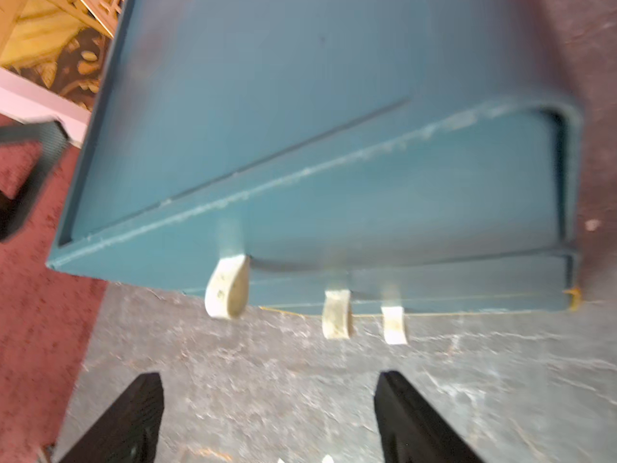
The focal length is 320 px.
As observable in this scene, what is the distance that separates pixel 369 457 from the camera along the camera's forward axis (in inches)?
10.28

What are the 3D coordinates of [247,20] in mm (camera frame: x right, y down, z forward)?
(-21, -69, 106)

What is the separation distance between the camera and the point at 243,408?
0.336 meters

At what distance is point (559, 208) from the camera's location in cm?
8.2

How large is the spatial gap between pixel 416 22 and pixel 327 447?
0.294 metres

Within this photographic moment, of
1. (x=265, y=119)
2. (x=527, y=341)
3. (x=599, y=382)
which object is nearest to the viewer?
(x=265, y=119)

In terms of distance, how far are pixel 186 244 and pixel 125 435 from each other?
54 mm

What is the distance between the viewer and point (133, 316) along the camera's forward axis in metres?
0.501

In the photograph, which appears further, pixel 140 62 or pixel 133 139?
pixel 140 62

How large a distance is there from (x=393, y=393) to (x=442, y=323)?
7.26 inches

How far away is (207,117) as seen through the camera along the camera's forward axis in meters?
0.104

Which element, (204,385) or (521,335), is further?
(204,385)

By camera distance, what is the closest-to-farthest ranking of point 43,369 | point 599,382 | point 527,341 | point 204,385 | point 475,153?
1. point 475,153
2. point 599,382
3. point 527,341
4. point 204,385
5. point 43,369

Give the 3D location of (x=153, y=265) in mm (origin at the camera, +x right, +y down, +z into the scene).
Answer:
(-67, 13, 133)

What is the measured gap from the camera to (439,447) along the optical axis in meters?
0.072

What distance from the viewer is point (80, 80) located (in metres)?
0.414

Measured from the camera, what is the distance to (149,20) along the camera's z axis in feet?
0.532

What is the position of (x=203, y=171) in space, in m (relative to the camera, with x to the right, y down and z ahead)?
(-0.033, -0.018, 0.097)

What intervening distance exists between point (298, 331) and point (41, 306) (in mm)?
537

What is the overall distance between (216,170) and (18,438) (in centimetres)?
75.2

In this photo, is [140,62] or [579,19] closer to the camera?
[140,62]

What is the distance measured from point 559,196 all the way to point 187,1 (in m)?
0.159

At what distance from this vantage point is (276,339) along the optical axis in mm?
334
